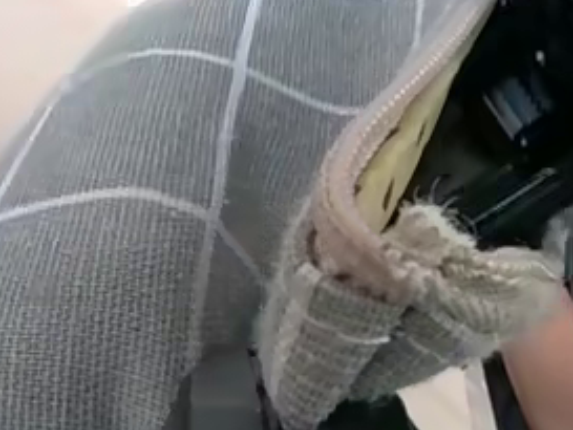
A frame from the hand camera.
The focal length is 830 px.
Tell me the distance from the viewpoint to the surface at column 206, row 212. approximately 12.1 centimeters
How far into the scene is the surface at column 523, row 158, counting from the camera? approximately 19.0 centimeters
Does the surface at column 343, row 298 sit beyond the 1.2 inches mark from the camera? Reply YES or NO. YES
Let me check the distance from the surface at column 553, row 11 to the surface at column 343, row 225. approximately 13.5 centimeters
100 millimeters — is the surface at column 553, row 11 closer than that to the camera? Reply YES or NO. NO
